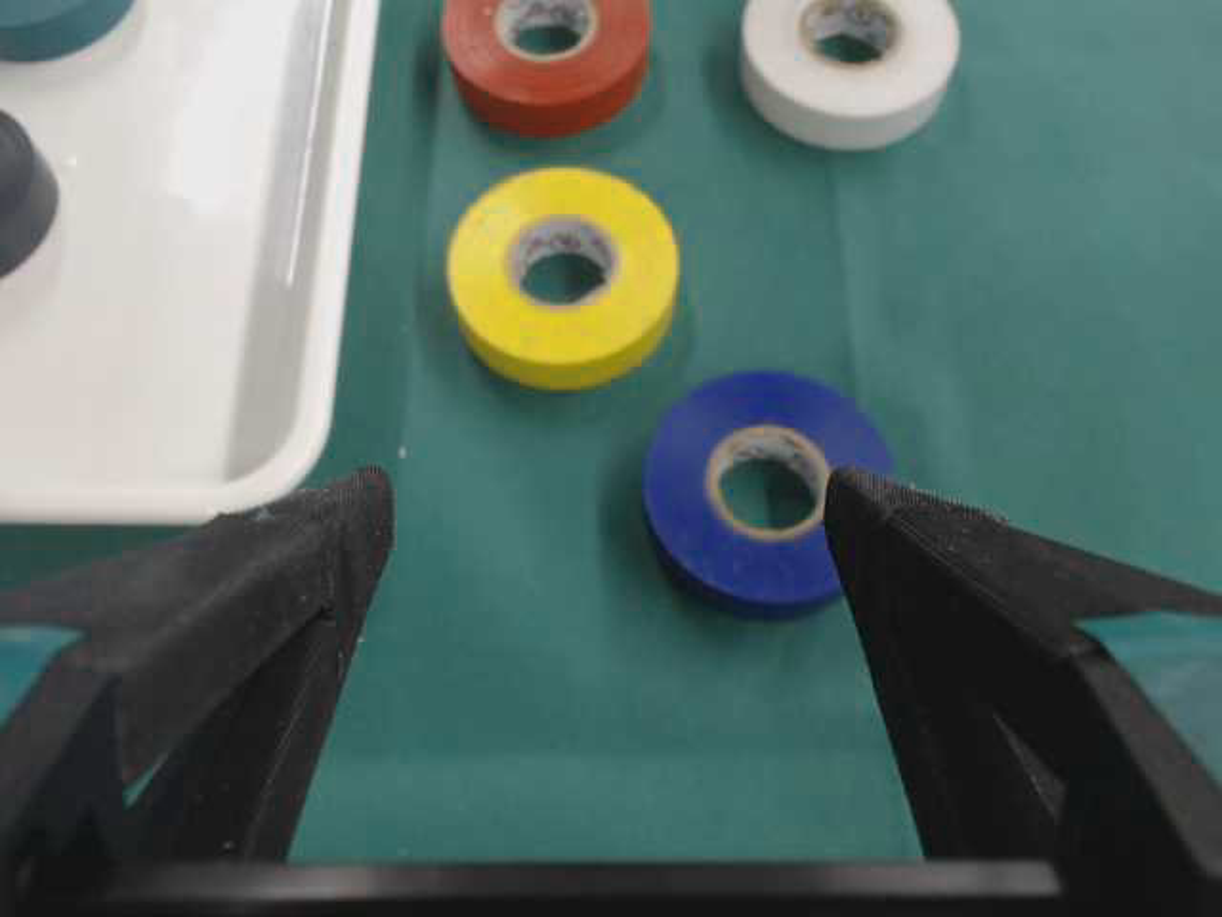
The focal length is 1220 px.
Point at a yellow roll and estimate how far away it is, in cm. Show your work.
Position in the image: (548, 211)
Endpoints: (449, 278), (676, 278)
Span in the image = 676 - 449 = 227 px
Actual span ≈ 7.2 cm
Distance = focal length * actual span / span in the image = 1220 * 7.2 / 227 = 38.7 cm
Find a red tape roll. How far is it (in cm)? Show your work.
Position in the image: (527, 94)
Endpoints: (453, 68), (646, 68)
Span in the image = 646 - 453 = 193 px
Actual span ≈ 6.8 cm
Distance = focal length * actual span / span in the image = 1220 * 6.8 / 193 = 43.0 cm
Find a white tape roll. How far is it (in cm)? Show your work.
Position in the image: (867, 100)
Endpoints: (743, 74), (951, 74)
Span in the image = 951 - 743 = 208 px
Actual span ≈ 7.2 cm
Distance = focal length * actual span / span in the image = 1220 * 7.2 / 208 = 42.2 cm
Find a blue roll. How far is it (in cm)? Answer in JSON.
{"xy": [770, 574], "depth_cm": 34.6}
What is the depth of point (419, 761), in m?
0.342
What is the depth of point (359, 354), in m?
0.396
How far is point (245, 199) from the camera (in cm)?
41.9
